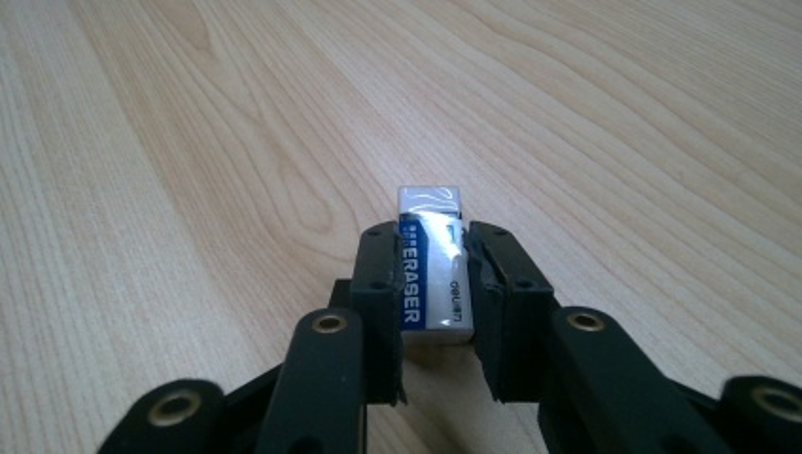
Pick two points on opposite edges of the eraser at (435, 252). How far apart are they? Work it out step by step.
Physical span: about 3.5 cm
Opposite edges: (434, 187), (437, 342)
Span in the image = sqrt((437 - 434)^2 + (342 - 187)^2) = 155 px
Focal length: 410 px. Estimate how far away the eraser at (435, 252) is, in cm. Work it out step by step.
Depth = focal length * physical span / span in the image = 410 * 3.5 / 155 = 9.3 cm
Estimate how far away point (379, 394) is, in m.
0.071
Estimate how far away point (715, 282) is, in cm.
11.6
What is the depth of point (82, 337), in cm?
10.6
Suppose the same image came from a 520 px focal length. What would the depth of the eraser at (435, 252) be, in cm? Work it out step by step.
Depth = focal length * physical span / span in the image = 520 * 3.5 / 155 = 11.7 cm
